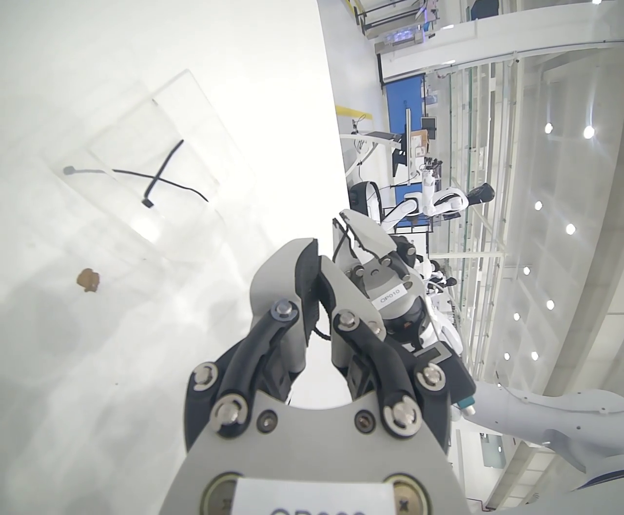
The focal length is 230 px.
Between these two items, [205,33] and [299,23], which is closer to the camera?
[205,33]

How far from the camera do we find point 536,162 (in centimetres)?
443.7

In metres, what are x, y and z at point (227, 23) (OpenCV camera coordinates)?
(-0.098, -0.250, 0.232)

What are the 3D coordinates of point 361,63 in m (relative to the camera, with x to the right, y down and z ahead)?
(0.664, -2.971, 3.445)

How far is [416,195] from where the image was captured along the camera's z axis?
2.47 meters

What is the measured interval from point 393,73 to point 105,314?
19.795 ft

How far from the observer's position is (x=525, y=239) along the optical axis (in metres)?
5.01

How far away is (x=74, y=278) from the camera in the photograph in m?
0.12

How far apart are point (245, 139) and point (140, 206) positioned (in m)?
0.15

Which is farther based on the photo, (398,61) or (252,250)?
(398,61)

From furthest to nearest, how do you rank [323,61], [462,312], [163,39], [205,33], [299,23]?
1. [462,312]
2. [323,61]
3. [299,23]
4. [205,33]
5. [163,39]

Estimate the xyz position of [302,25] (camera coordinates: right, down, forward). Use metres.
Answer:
(-0.028, -0.420, 0.398)

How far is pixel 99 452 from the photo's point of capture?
5.08 inches

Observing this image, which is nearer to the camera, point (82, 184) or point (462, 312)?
point (82, 184)

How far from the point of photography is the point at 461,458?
4667 mm

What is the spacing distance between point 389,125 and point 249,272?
19.705 ft

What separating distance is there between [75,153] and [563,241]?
241.02 inches

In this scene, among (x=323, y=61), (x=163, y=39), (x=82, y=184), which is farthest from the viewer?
(x=323, y=61)

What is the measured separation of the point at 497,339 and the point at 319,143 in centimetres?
719.4

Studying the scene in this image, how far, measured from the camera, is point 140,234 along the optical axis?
0.16 m

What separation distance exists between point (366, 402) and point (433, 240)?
645.6 cm

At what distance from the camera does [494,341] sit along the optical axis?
566.8 cm

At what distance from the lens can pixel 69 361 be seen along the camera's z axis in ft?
0.40
